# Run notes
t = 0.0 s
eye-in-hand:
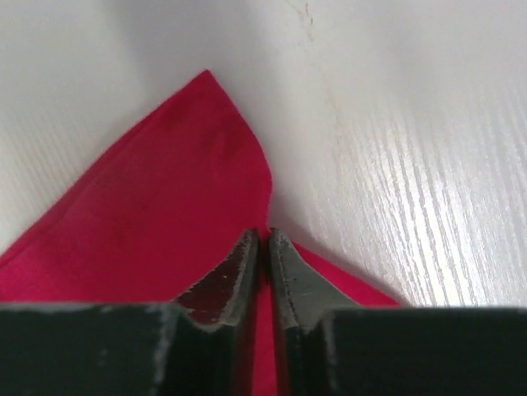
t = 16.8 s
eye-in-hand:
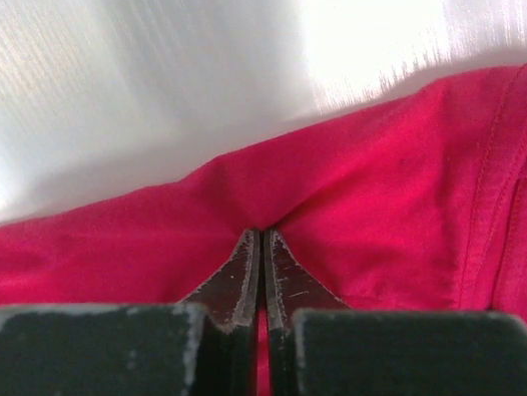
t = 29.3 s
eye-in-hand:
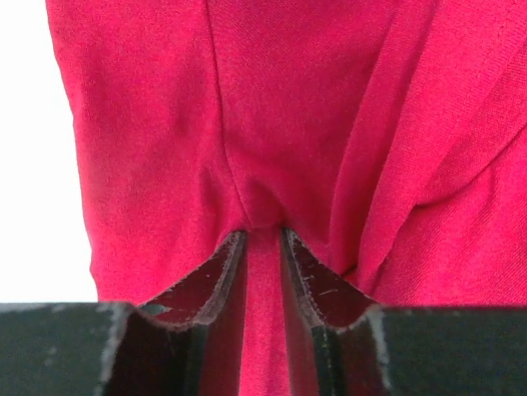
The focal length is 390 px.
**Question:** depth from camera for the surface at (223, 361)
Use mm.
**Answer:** About 77 mm

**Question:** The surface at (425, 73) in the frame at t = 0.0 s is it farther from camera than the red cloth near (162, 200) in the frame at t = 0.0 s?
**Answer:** No

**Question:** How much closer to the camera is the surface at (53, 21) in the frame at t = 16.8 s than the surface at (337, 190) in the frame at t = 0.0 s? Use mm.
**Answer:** 28 mm

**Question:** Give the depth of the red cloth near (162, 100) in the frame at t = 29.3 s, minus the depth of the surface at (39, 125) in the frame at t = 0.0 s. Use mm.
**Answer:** -22 mm

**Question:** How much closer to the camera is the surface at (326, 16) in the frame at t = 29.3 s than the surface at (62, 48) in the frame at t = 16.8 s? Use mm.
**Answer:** 22 mm

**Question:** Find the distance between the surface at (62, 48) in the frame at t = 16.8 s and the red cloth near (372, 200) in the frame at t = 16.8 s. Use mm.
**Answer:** About 120 mm

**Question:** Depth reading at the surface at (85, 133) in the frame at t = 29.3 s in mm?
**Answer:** About 157 mm

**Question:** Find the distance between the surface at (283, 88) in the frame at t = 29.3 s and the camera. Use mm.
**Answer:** About 123 mm

